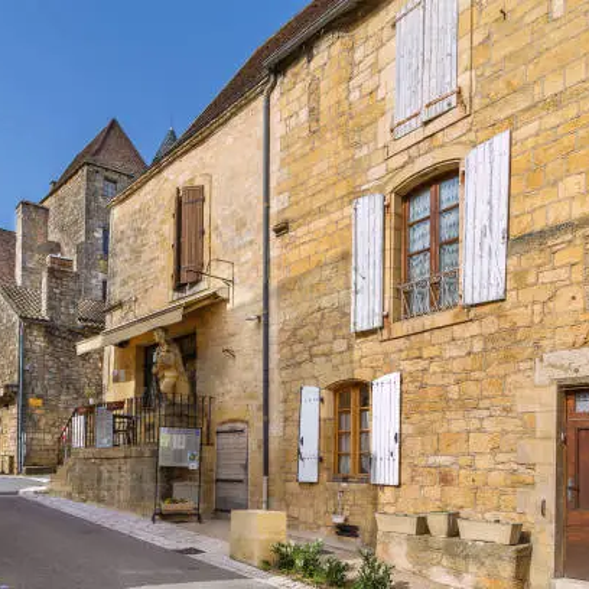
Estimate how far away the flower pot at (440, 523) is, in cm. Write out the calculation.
Edge pixels: (426, 524), (457, 524)
True size ≈ 28.6 cm
Size in pixels = 457 - 426 = 31 px
Focal length ≈ 790 px
Depth = focal length · true size / size in pixels = 790 · 28.6 / 31 = 728.8 cm
